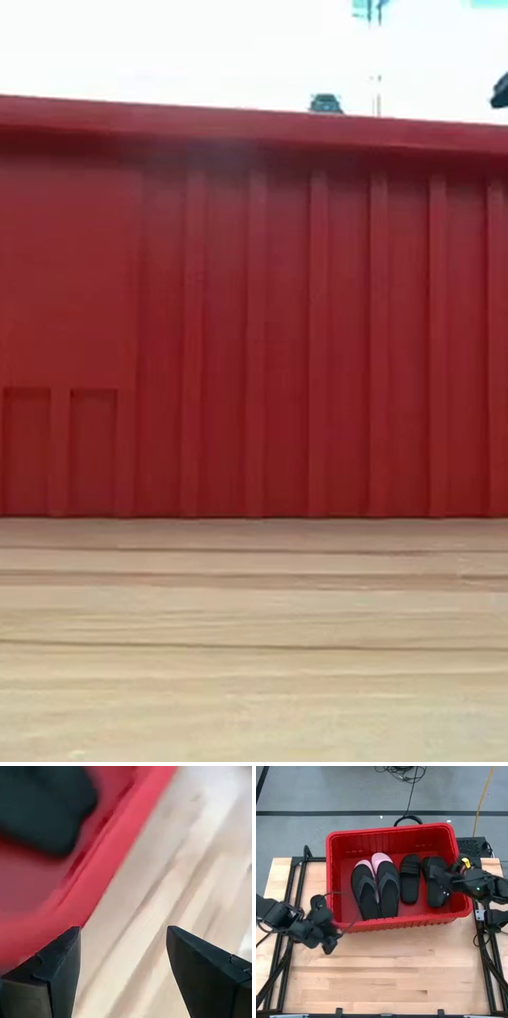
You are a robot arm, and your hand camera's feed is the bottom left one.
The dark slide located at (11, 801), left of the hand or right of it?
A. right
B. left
B.
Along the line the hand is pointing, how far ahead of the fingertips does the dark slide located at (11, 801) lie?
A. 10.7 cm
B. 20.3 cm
B.
